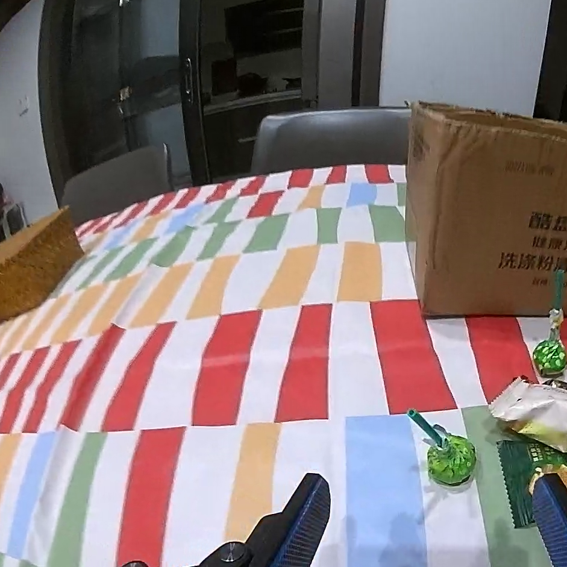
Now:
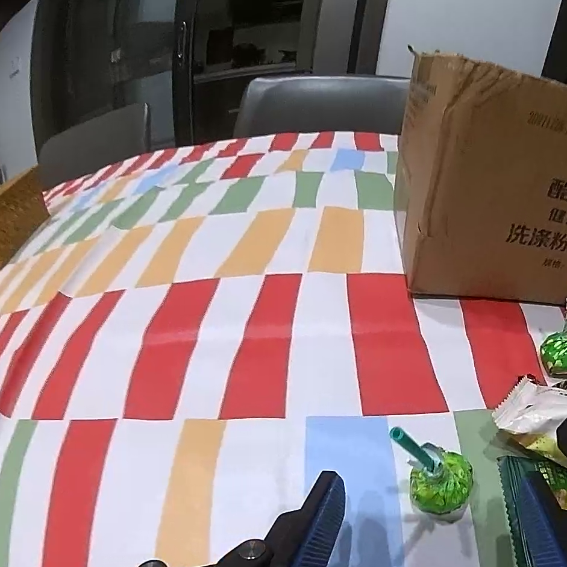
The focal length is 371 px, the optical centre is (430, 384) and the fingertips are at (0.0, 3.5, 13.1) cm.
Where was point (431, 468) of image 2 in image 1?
[440, 443]
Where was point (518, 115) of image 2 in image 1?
[497, 165]
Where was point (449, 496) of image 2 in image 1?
[457, 469]
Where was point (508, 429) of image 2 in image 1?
[501, 418]
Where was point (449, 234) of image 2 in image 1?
[449, 269]
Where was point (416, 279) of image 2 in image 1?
[427, 303]
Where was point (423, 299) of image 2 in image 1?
[434, 320]
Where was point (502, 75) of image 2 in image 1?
[480, 133]
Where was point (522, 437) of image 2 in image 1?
[513, 424]
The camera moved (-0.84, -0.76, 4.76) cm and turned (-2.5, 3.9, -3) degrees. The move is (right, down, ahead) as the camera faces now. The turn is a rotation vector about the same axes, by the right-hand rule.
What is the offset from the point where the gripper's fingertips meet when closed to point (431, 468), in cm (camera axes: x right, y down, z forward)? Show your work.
Match in image 1: (440, 443)
Lens distortion: small
With the camera's turn undone = (440, 443) rotated by (2.5, -3.9, 3) degrees = (412, 426)
Shift in y = 426 - 468 = -42 px
Pixels from centre = 426 - 384 = 42 px
Depth = (focal length * move down - pixels from centre * move ahead) / shift = (371 * (-0.76) - 42 * 4.76) / (-42) = (-281.96 - 199.92) / (-42) = -481.88 / (-42) = 11.5 cm
Right of the camera = (x - centre x) * depth / focal length = (431 - 430) * 11.5 / 371 = 0.0 cm
Down from the camera = (y - centre y) * depth / focal length = (468 - 384) * 11.5 / 371 = 2.6 cm
Offset = (right, down, depth) - fingertips = (0.0, 2.6, 11.5) - (0.0, 3.5, 13.1) = (0.0, -0.9, -1.6) cm
Between the fingers? maybe
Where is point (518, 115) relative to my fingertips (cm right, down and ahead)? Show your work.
Match in image 1: (497, 165)
Lens distortion: too large to triangulate
Depth by eye ≈ 14.2 cm
Right of the camera ≈ 4.3 cm
Down from the camera ≈ -13.1 cm
Offset = (right, down, depth) - fingertips = (4.3, -13.1, 14.2) - (0.0, 3.5, 13.1) = (4.3, -16.6, 1.1) cm
Between the fingers? no
